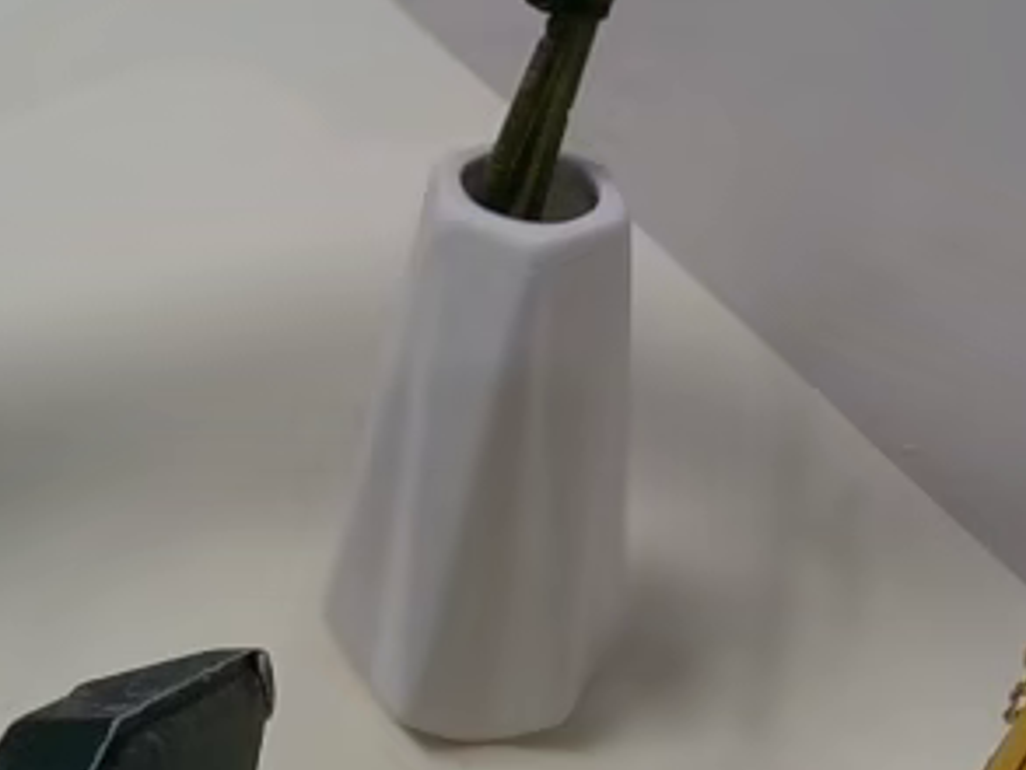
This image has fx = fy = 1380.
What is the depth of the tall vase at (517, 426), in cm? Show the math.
True span ~ 14.4 cm
Edge pixels: (441, 738), (582, 163)
Span in pixels = sqrt((582 - 441)**2 + (738 - 163)**2) = 592 px
Depth = focal length * true span / span in pixels = 1380 * 14.4 / 592 = 33.6 cm
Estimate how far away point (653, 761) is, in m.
0.37
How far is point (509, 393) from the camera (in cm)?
29.0
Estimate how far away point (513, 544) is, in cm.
31.4
